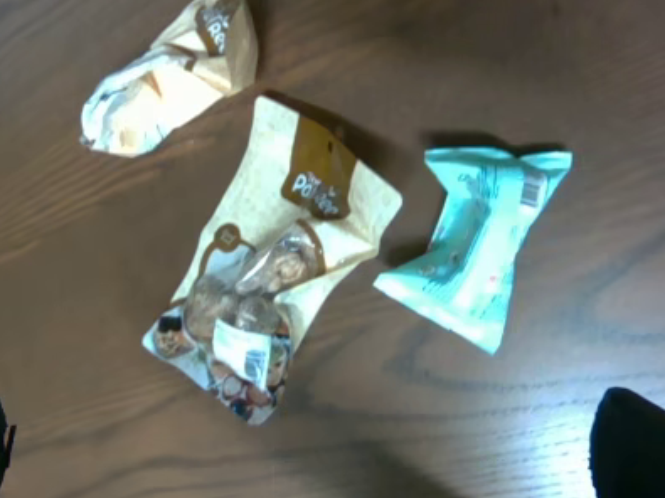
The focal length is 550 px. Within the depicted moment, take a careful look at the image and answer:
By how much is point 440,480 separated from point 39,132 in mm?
468

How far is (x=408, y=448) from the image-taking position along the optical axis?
0.40 metres

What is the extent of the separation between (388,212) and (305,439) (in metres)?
0.20

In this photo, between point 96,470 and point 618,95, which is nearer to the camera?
point 618,95

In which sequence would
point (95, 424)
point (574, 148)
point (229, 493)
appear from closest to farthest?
point (574, 148), point (229, 493), point (95, 424)

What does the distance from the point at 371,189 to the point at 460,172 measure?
0.06 metres

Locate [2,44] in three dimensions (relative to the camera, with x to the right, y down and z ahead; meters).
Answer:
(-0.341, -0.212, 0.519)

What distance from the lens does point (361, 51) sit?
39.7 centimetres

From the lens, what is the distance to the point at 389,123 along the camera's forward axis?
0.39 metres

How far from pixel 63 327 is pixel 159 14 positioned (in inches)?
12.03

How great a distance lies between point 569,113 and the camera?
356 mm

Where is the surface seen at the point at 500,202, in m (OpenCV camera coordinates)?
(0.095, -0.027, 0.328)

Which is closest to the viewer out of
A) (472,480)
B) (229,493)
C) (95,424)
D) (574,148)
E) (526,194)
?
(526,194)

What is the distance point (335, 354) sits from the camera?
1.355 ft

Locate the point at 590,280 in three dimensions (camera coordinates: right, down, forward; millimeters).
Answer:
(156, 19, 357)

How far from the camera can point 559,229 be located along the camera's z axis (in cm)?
36.1

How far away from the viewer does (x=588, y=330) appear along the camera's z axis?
1.176ft

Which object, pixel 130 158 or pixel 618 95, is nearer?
pixel 618 95

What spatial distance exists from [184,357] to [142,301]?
0.08 metres

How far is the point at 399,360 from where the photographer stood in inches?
15.64

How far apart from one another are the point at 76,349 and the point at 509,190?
15.98 inches

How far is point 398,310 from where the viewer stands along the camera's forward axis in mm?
396

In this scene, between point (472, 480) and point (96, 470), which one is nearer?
point (472, 480)
